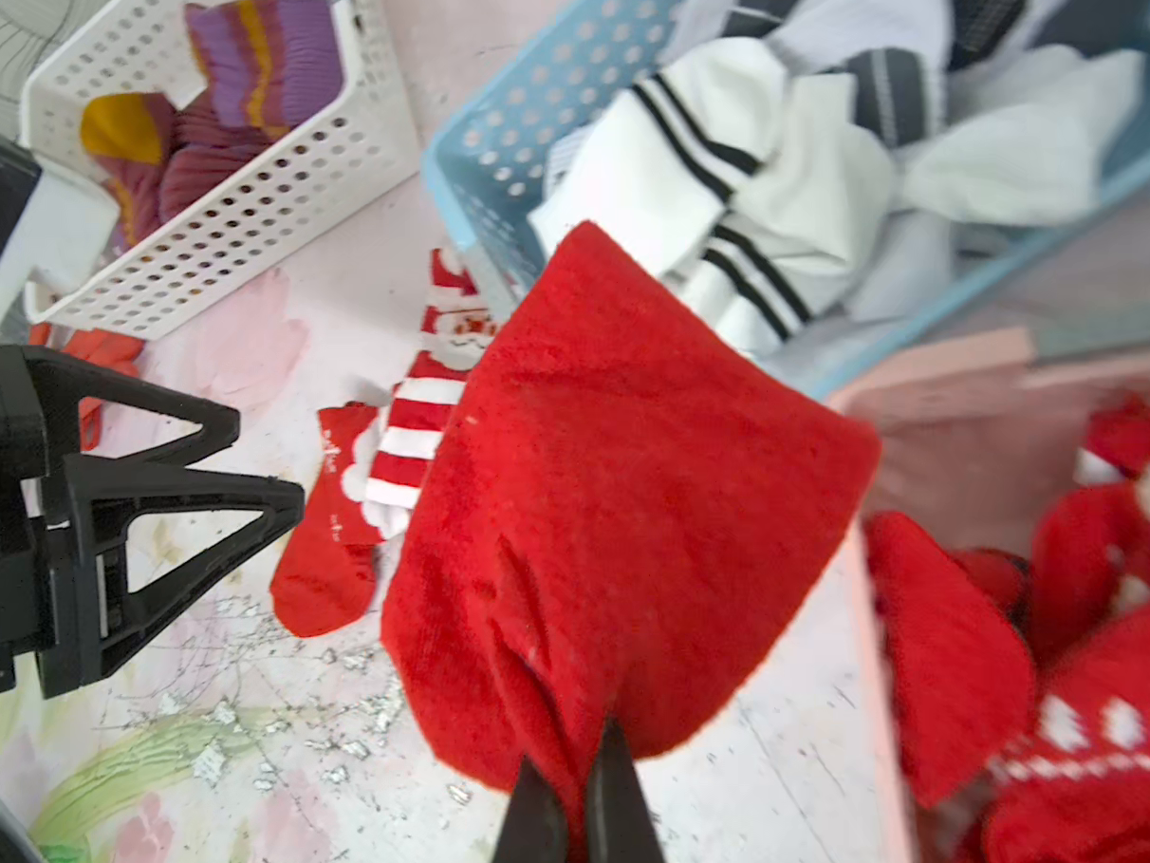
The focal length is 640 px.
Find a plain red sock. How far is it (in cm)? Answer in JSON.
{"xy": [628, 485], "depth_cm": 10.5}
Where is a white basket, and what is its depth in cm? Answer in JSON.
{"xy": [252, 216], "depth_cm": 41.2}
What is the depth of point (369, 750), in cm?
36.4
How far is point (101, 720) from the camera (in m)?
0.45
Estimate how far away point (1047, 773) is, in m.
0.18
